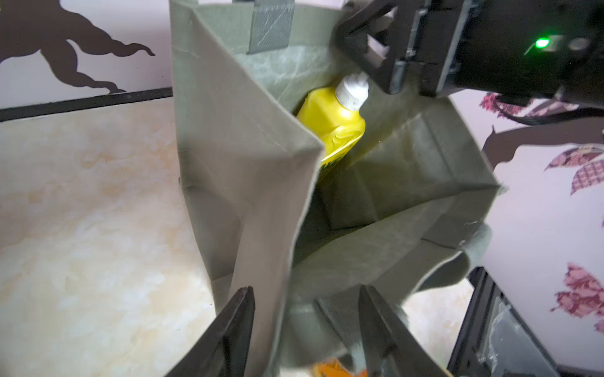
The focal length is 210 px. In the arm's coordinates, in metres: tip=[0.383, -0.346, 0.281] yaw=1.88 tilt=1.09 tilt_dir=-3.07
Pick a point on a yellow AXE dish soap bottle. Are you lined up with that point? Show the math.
Yellow AXE dish soap bottle: at (328, 114)
Going straight down, the gripper lands at: (227, 317)
Error right in the image: about 0.042 m
Error up in the image: about 0.169 m
Image right, in the arm's axes = (cos(yaw), sin(yaw)) = (cos(1.88), sin(1.88)) = (-0.304, 0.953)
Image up, in the arm's axes = (-sin(yaw), cos(yaw)) = (-0.953, -0.304)
Move = error right * image right + error up * image up = 0.042 * (-0.304, 0.953) + 0.169 * (-0.953, -0.304) = (-0.174, -0.011) m
Goal = tip + move = (0.383, -0.346) + (-0.174, -0.011) = (0.209, -0.357) m
Distance to move = sqrt((-0.174)^2 + (-0.011)^2) = 0.174 m
Lined up (within 0.02 m)? 0.174 >= 0.02, so no
